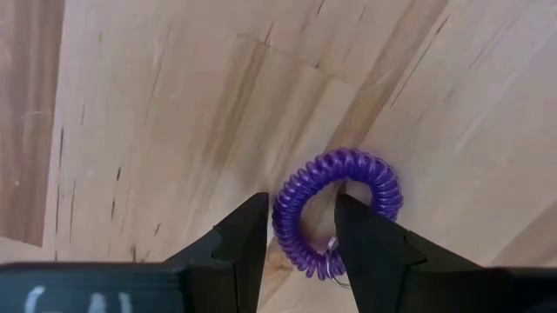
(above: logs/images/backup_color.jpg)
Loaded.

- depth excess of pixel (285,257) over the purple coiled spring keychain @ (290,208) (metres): 0.021
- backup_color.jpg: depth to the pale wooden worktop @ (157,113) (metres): 0.089
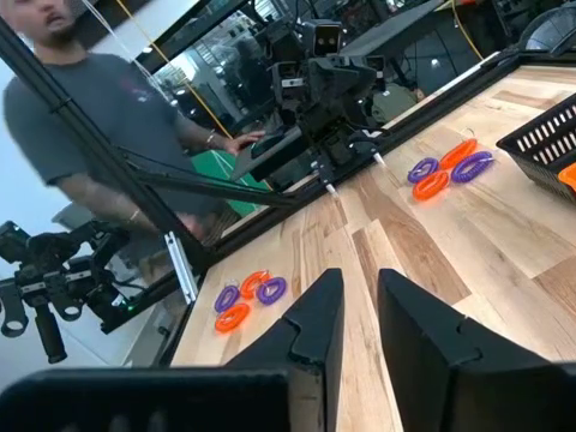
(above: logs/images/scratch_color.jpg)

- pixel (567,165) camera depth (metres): 0.365
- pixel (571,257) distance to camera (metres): 0.286
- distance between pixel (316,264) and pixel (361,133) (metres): 0.324
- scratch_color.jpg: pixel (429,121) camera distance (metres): 0.712
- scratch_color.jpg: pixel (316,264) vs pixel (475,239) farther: pixel (316,264)
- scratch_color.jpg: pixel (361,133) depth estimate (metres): 0.748
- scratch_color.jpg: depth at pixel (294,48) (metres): 0.601
